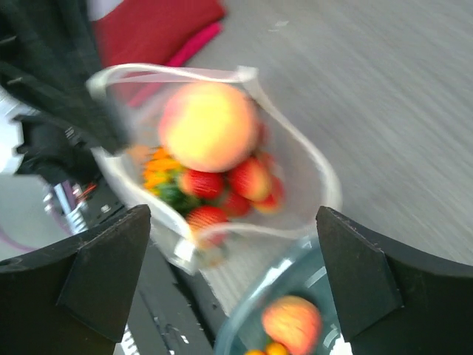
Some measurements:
(1) For a 5 cm opening, is the large peach at <208, 129> narrow enough?
Solution: nope
(2) distance from camera to the large peach at <208, 129>?
Solution: 20.8 cm
